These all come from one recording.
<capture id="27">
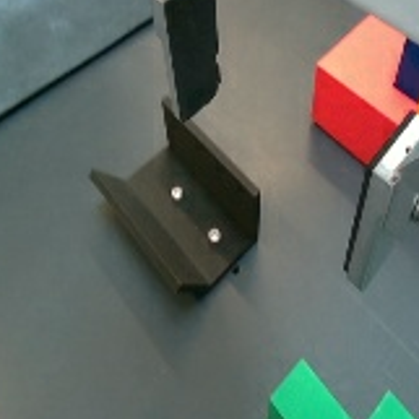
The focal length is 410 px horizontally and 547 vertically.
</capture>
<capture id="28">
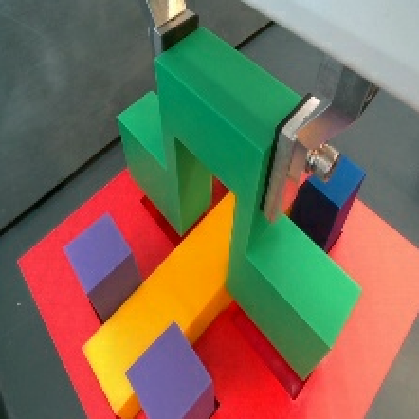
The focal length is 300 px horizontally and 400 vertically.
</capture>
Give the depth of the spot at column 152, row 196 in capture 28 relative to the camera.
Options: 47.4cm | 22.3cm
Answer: 22.3cm
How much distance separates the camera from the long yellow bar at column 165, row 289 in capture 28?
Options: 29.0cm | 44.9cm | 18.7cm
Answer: 18.7cm
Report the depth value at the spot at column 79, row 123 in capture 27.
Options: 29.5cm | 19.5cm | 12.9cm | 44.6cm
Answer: 44.6cm
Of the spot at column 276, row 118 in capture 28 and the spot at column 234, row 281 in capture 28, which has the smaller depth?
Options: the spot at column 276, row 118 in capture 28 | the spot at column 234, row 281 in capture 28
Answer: the spot at column 276, row 118 in capture 28
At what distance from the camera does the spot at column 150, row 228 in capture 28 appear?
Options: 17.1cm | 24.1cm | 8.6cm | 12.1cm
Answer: 24.1cm
